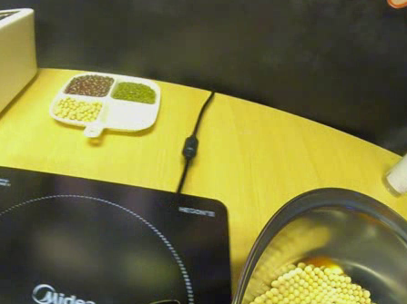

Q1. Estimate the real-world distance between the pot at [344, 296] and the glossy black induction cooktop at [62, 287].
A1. 0.233 m

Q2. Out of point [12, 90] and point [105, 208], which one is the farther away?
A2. point [12, 90]

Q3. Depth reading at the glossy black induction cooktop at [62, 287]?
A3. 0.174 m

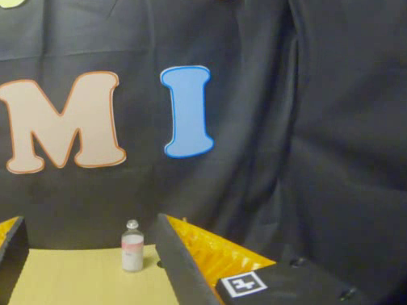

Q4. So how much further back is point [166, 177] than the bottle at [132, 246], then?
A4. 0.147 m

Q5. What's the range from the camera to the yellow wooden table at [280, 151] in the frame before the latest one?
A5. 0.469 m

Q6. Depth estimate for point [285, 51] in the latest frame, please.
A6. 0.878 m

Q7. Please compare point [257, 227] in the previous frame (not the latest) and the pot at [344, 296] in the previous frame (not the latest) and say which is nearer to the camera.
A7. the pot at [344, 296] in the previous frame (not the latest)

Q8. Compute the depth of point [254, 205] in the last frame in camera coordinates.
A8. 0.964 m

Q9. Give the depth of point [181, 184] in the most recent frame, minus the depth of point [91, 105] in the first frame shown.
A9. 0.408 m

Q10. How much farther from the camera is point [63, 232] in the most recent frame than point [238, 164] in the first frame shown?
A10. 0.304 m

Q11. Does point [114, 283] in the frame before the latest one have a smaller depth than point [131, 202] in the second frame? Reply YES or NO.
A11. YES

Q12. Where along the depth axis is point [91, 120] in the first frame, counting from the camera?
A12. 0.384 m

